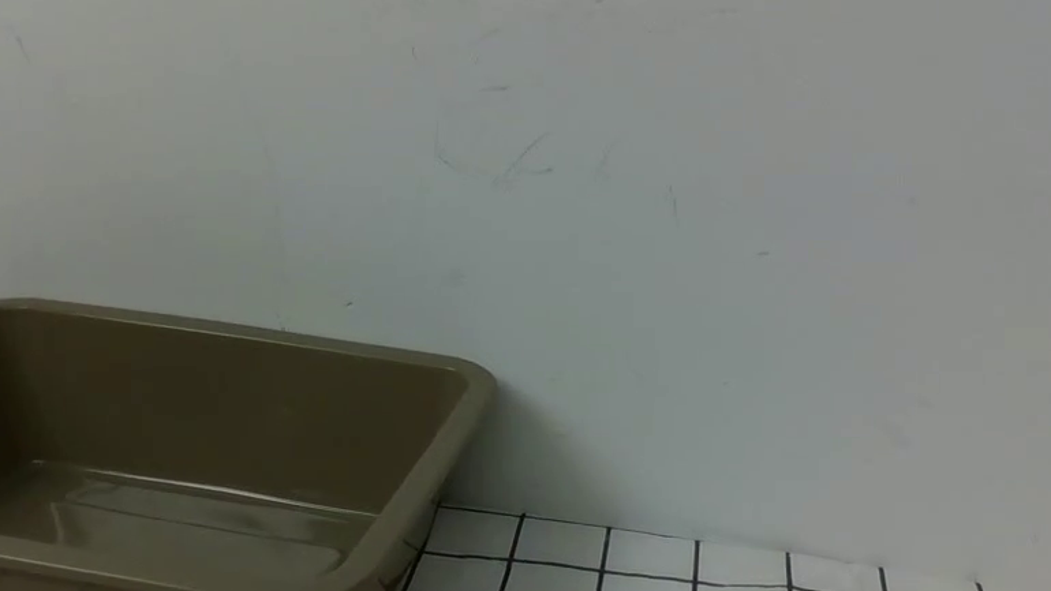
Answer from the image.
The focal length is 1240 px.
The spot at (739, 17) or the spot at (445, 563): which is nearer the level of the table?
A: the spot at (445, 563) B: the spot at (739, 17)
A
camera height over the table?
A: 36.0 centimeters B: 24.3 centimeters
A
